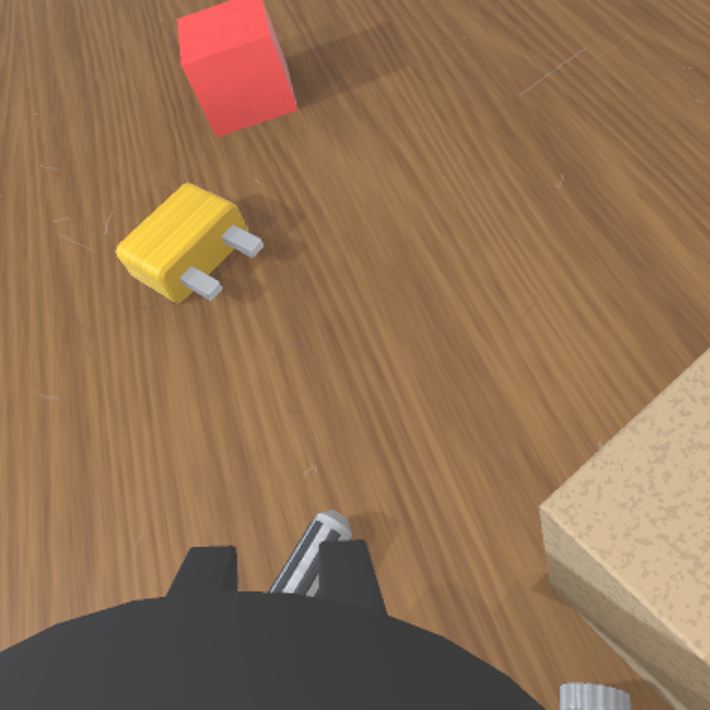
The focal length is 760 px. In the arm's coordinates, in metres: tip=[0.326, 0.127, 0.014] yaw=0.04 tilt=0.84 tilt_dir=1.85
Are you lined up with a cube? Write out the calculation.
Cube: at (236, 63)
Going straight down, the gripper lands at: (338, 630)
Offset right in the picture ≈ -0.025 m
Offset up in the picture ≈ 0.214 m
Picture right, in the arm's axes = (cos(yaw), sin(yaw)) = (cos(0.04), sin(0.04)) = (0.999, 0.040)
Picture up, in the arm's axes = (-sin(yaw), cos(yaw)) = (-0.040, 0.999)
Move = offset right × picture right + offset up × picture up = -0.025 × (0.999, 0.040) + 0.214 × (-0.040, 0.999) = (-0.034, 0.213) m
New position = tip + move = (0.326, 0.127) + (-0.034, 0.213) = (0.292, 0.340) m
Distance to move = √((-0.034)² + 0.213²) = 0.216 m
Lined up (within 0.02 m)? 0.216 ≥ 0.02, so no
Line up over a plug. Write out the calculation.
Plug: at (186, 243)
Going straight down, the gripper lands at: (338, 630)
Offset right in the picture ≈ -0.045 m
Offset up in the picture ≈ 0.130 m
Picture right, in the arm's axes = (cos(yaw), sin(yaw)) = (cos(0.04), sin(0.04)) = (0.999, 0.040)
Picture up, in the arm's axes = (-sin(yaw), cos(yaw)) = (-0.040, 0.999)
Move = offset right × picture right + offset up × picture up = -0.045 × (0.999, 0.040) + 0.130 × (-0.040, 0.999) = (-0.050, 0.128) m
New position = tip + move = (0.326, 0.127) + (-0.050, 0.128) = (0.276, 0.255) m
Distance to move = √((-0.050)² + 0.128²) = 0.137 m
Lined up to begin with (within 0.02 m)? 0.137 ≥ 0.02, so no
